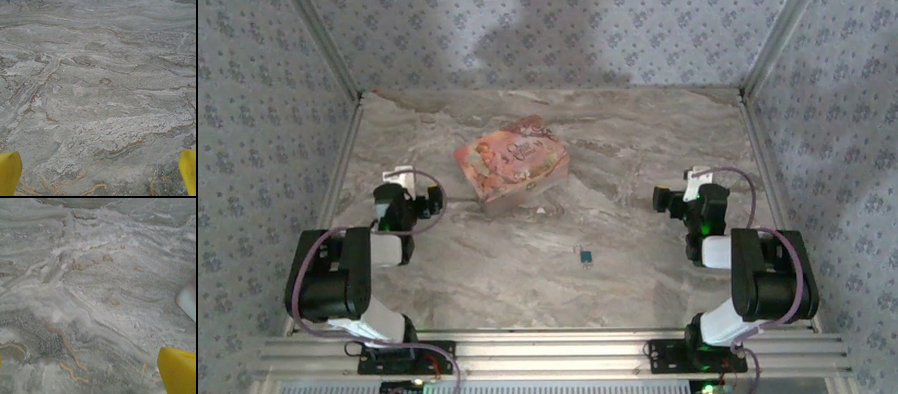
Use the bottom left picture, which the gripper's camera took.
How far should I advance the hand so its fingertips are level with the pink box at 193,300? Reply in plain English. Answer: The along-axis distance from the fingertips to the pink box at 193,300 works out to 2.7 inches.
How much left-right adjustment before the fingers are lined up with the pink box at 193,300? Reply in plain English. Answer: Taken left-right from the claw, the pink box at 193,300 is located 4.3 inches right.
